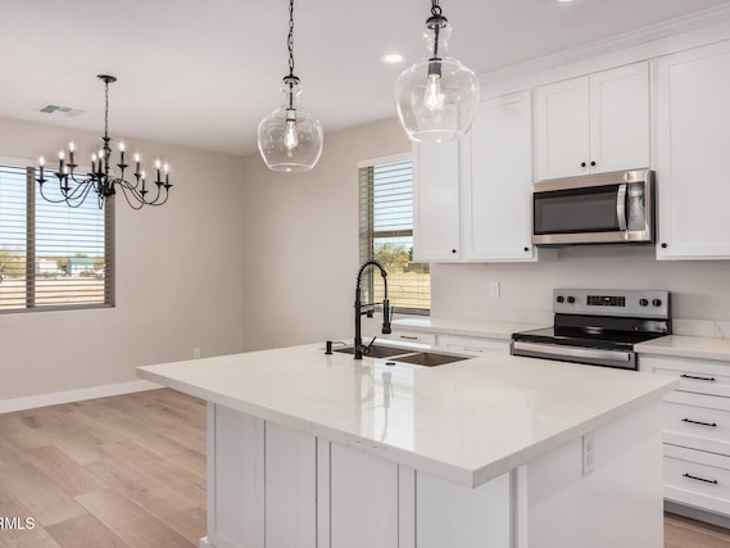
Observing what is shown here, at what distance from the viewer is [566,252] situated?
146 inches

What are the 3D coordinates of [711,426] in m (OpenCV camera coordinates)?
(1.61, 0.71, 2.65)

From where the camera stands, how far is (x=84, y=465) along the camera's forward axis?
348 cm

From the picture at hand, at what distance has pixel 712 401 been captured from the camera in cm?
263

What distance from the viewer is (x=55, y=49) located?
10.5ft

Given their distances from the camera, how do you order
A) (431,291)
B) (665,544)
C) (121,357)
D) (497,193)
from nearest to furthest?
(665,544), (497,193), (431,291), (121,357)

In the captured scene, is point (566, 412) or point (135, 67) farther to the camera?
point (135, 67)

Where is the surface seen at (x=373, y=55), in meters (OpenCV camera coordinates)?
(0.05, -1.30, 3.36)

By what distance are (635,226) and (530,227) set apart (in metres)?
0.64

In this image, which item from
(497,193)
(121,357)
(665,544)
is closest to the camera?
(665,544)

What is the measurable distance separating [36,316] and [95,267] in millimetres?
685

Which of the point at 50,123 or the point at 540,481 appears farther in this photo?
the point at 50,123

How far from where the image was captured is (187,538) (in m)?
2.58

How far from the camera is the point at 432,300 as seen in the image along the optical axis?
454 centimetres

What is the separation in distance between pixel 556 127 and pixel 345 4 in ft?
4.91

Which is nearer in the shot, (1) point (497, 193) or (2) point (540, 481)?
(2) point (540, 481)

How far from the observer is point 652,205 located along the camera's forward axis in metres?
3.04

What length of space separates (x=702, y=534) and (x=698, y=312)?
116cm

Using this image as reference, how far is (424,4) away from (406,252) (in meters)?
2.36

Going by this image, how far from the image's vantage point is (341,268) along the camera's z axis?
17.1ft

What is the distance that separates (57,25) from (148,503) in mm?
2541

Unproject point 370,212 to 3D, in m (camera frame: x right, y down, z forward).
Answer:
(0.05, -0.55, 5.05)

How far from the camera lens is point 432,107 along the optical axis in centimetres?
165
